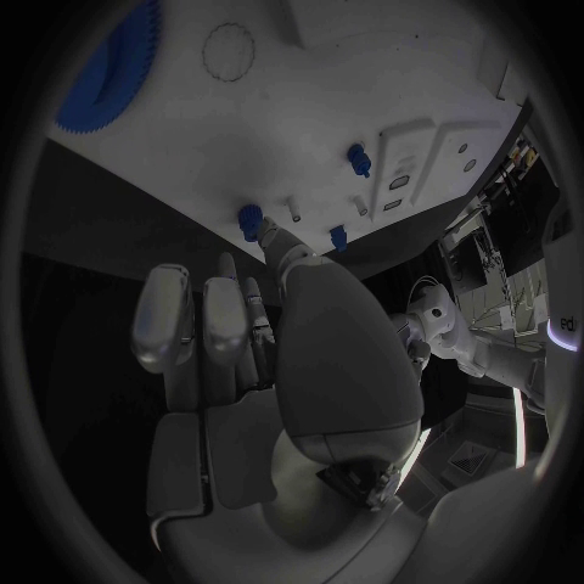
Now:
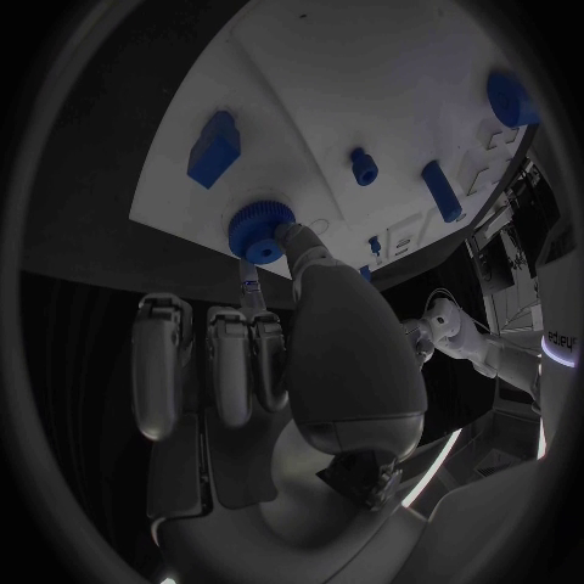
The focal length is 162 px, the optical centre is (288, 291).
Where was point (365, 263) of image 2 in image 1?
[338, 220]
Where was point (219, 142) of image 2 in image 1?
moved
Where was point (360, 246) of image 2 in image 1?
[332, 165]
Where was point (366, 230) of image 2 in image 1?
[344, 114]
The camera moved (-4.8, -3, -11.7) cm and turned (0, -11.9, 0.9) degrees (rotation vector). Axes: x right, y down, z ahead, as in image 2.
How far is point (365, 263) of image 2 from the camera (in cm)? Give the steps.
Same point in image 1: (338, 220)
Lens distortion: too large to triangulate
Estimated depth ≈ 29.0 cm
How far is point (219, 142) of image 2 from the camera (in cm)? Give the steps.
Same point in image 1: it moved, so can't triangulate
Estimated depth ≈ 4.7 cm
